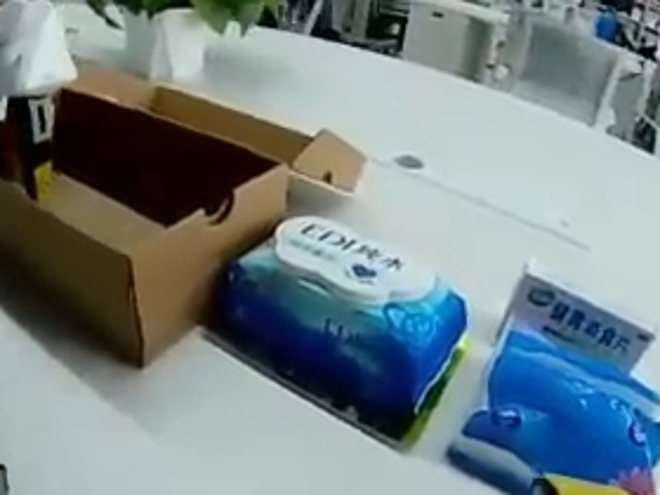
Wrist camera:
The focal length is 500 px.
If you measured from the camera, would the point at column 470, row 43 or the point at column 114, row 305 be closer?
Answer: the point at column 114, row 305
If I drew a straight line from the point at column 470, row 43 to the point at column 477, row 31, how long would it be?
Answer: 0.124m
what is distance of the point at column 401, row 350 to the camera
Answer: 0.274m
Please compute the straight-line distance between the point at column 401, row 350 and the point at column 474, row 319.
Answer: 0.139m
